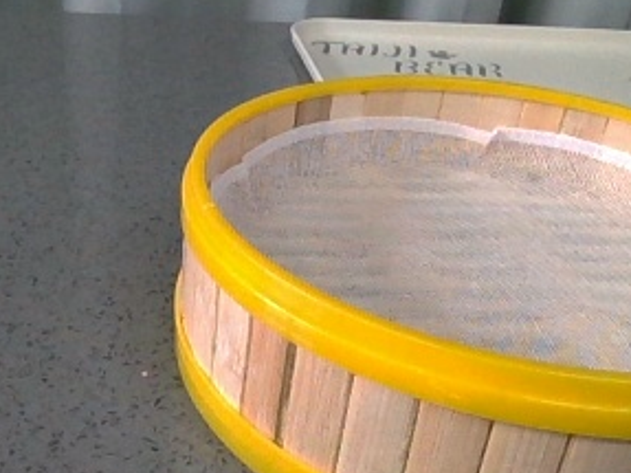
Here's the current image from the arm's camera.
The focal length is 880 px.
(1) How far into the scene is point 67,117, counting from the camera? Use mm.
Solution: 500
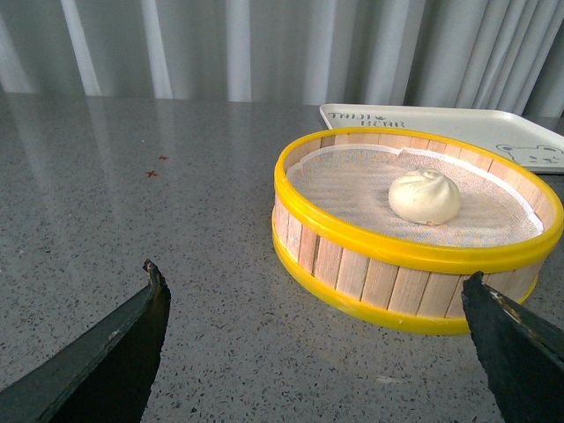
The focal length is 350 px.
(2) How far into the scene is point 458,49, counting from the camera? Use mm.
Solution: 656
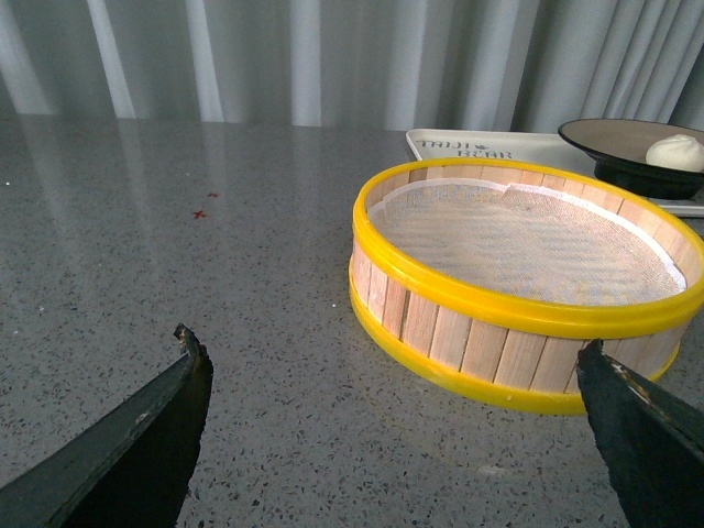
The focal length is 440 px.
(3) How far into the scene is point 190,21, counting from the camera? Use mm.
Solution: 623
